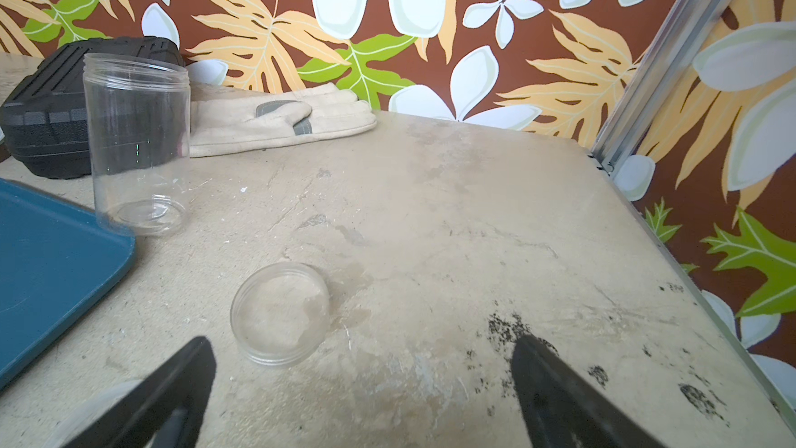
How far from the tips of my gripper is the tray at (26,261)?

0.284 metres in a straight line.

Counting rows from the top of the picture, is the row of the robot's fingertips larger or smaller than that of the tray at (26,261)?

The row number is larger for the robot's fingertips.

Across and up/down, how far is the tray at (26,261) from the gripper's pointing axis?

Move the gripper 0.252 metres to the left and 0.064 metres down.

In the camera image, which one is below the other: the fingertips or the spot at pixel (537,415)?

The spot at pixel (537,415) appears below the fingertips in the camera image.

